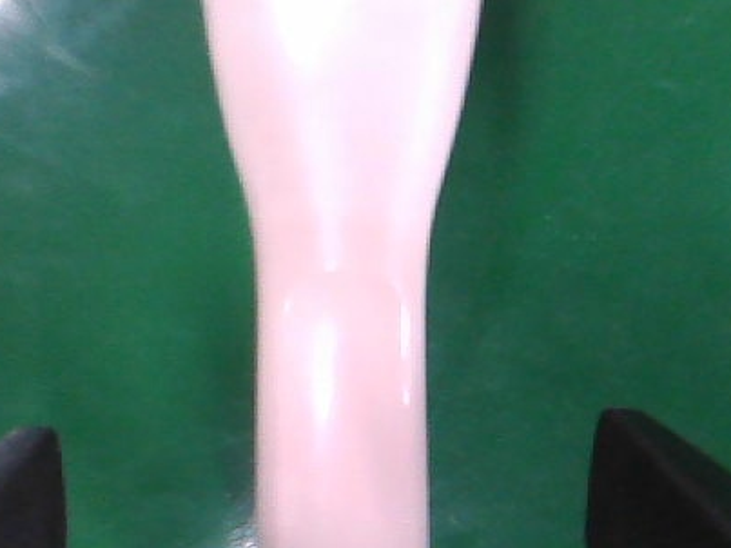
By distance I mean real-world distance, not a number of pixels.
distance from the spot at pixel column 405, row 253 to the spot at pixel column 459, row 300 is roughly 7.4 centimetres
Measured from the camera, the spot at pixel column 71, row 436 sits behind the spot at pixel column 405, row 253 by 6.7 centimetres.
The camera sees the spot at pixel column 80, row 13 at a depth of 16.8 centimetres.
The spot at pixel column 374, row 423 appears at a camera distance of 12.5 centimetres.
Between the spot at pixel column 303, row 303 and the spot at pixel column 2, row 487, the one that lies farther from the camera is the spot at pixel column 303, row 303.
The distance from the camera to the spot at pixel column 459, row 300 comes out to 20.0 centimetres.
